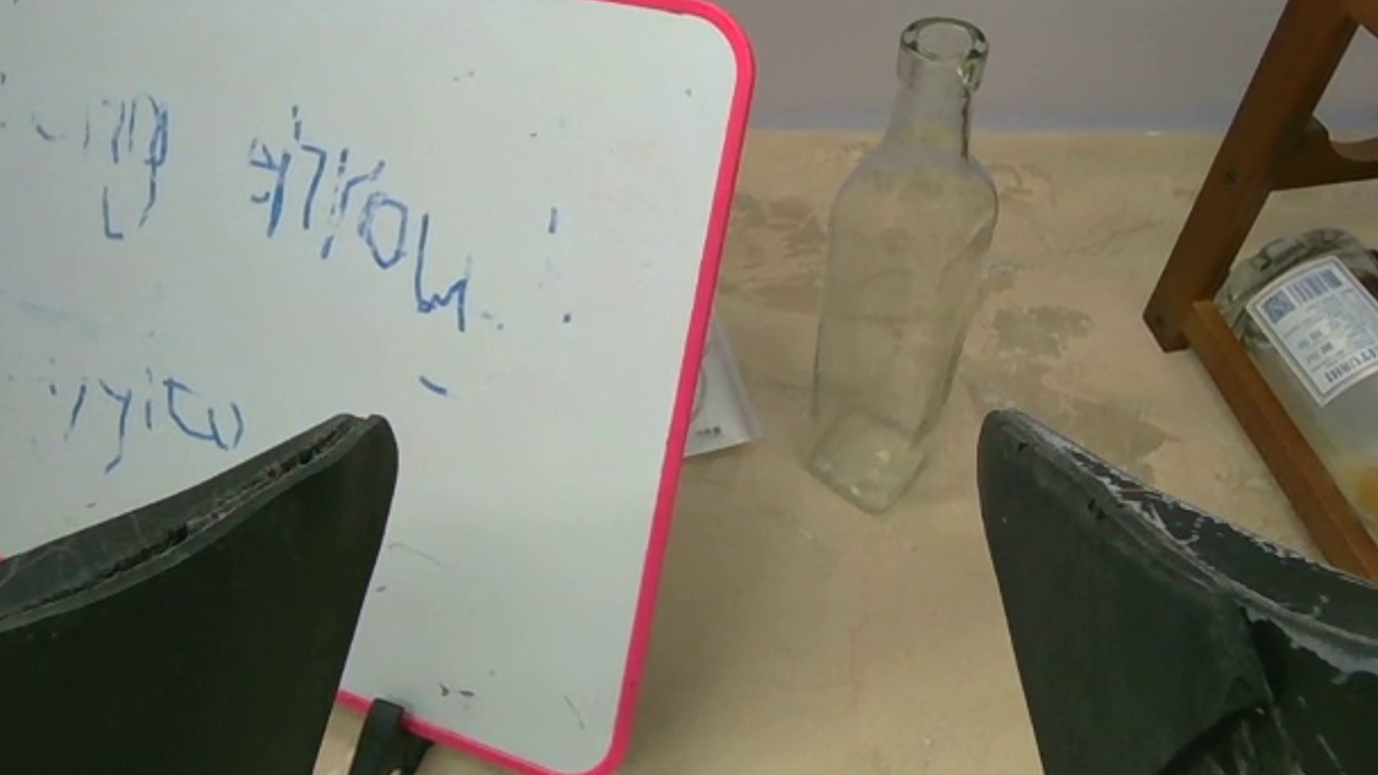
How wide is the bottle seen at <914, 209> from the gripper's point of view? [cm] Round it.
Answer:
6 cm
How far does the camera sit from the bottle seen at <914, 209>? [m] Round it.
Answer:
0.36 m
